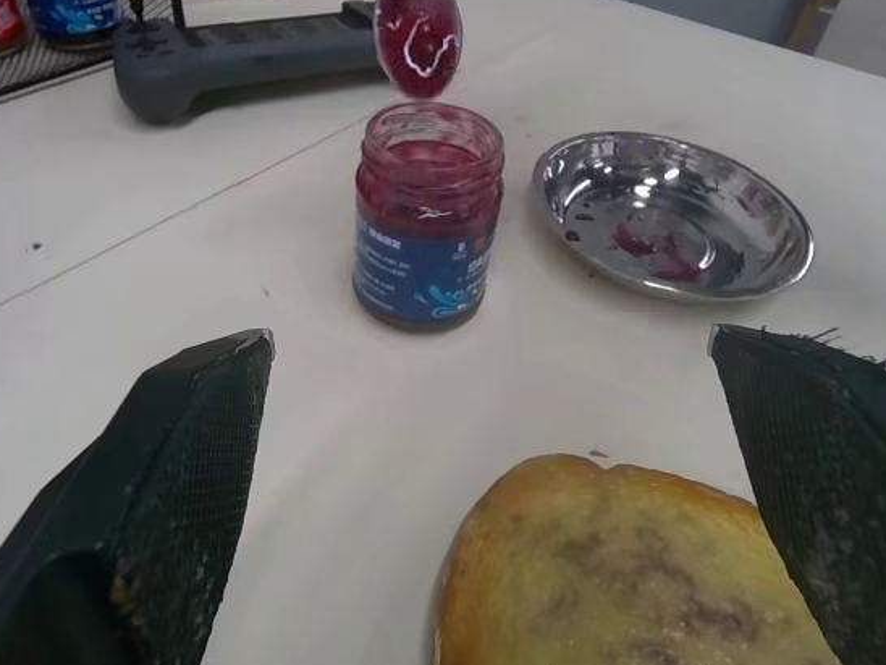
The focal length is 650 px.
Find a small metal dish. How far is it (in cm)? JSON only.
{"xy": [662, 214], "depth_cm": 35.2}
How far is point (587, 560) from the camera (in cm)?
18.8
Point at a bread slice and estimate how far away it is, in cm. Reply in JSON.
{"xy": [626, 570], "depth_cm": 18.6}
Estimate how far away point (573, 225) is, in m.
0.339
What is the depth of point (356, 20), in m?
0.439
